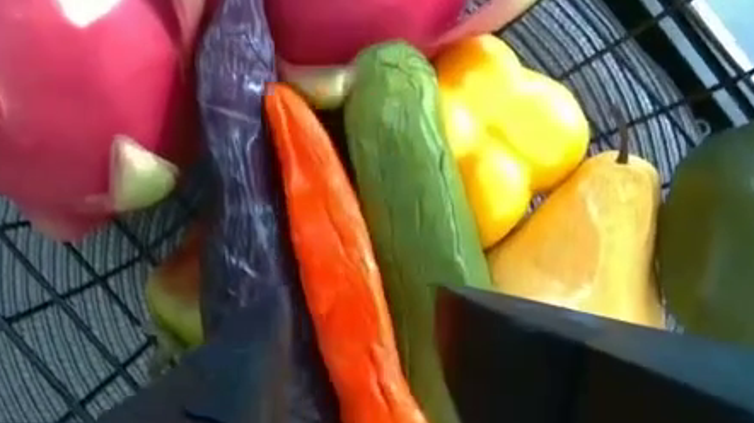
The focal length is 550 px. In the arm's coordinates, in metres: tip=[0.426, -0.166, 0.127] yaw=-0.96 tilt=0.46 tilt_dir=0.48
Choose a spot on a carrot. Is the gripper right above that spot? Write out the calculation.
Carrot: pixel (336, 297)
Spot straight below the gripper: (346, 299)
Error right in the image ≈ -0.003 m
Error up in the image ≈ 0.001 m
Image right, in the arm's axes = (cos(yaw), sin(yaw)) = (cos(-0.96), sin(-0.96)) = (0.574, -0.819)
Image up, in the arm's axes = (-sin(yaw), cos(yaw)) = (0.819, 0.574)
Move = error right × image right + error up × image up = -0.003 × (0.574, -0.819) + 0.001 × (0.819, 0.574) = (-0.001, 0.003) m
Target = tip + move = (0.426, -0.166) + (-0.001, 0.003) = (0.425, -0.163) m
Length of the move = √((-0.001)² + 0.003²) = 0.003 m
Lined up (within 0.02 m)? 0.003 < 0.02, so yes
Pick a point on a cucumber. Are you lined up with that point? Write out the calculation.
Cucumber: pixel (413, 212)
Spot straight below the gripper: (346, 299)
Error right in the image ≈ 0.017 m
Error up in the image ≈ 0.023 m
Image right, in the arm's axes = (cos(yaw), sin(yaw)) = (cos(-0.96), sin(-0.96)) = (0.574, -0.819)
Image up, in the arm's axes = (-sin(yaw), cos(yaw)) = (0.819, 0.574)
Move = error right × image right + error up × image up = 0.017 × (0.574, -0.819) + 0.023 × (0.819, 0.574) = (0.029, -0.001) m
Target = tip + move = (0.426, -0.166) + (0.029, -0.001) = (0.455, -0.167) m
Length of the move = √(0.029² + (-0.001)²) = 0.029 m
Lined up (within 0.02 m)? 0.029 ≥ 0.02, so no
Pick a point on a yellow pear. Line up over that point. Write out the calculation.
Yellow pear: pixel (594, 246)
Spot straight below the gripper: (346, 299)
Error right in the image ≈ 0.078 m
Error up in the image ≈ 0.015 m
Image right, in the arm's axes = (cos(yaw), sin(yaw)) = (cos(-0.96), sin(-0.96)) = (0.574, -0.819)
Image up, in the arm's axes = (-sin(yaw), cos(yaw)) = (0.819, 0.574)
Move = error right × image right + error up × image up = 0.078 × (0.574, -0.819) + 0.015 × (0.819, 0.574) = (0.057, -0.055) m
Target = tip + move = (0.426, -0.166) + (0.057, -0.055) = (0.483, -0.221) m
Length of the move = √(0.057² + (-0.055)²) = 0.079 m
Lined up before the move (within 0.02 m)? 0.079 ≥ 0.02, so no
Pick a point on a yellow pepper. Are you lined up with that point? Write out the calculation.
Yellow pepper: pixel (505, 144)
Spot straight below the gripper: (346, 299)
Error right in the image ≈ 0.053 m
Error up in the image ≈ 0.047 m
Image right, in the arm's axes = (cos(yaw), sin(yaw)) = (cos(-0.96), sin(-0.96)) = (0.574, -0.819)
Image up, in the arm's axes = (-sin(yaw), cos(yaw)) = (0.819, 0.574)
Move = error right × image right + error up × image up = 0.053 × (0.574, -0.819) + 0.047 × (0.819, 0.574) = (0.069, -0.016) m
Target = tip + move = (0.426, -0.166) + (0.069, -0.016) = (0.495, -0.182) m
Length of the move = √(0.069² + (-0.016)²) = 0.071 m
Lined up (within 0.02 m)? 0.071 ≥ 0.02, so no
